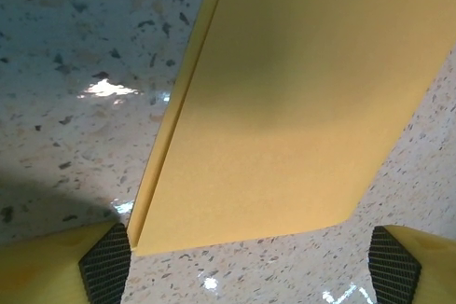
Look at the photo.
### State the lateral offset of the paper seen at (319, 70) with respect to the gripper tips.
Right by 1.9 centimeters.

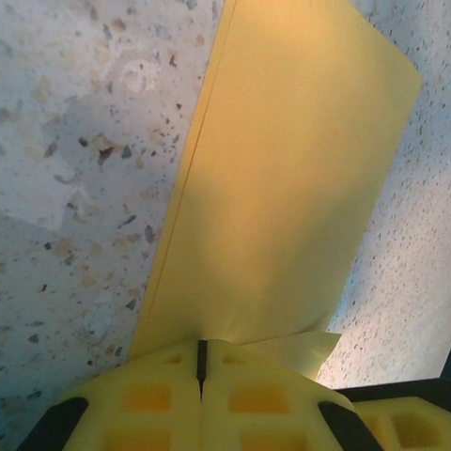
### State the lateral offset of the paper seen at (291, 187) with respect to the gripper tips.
Right by 2.5 centimeters.

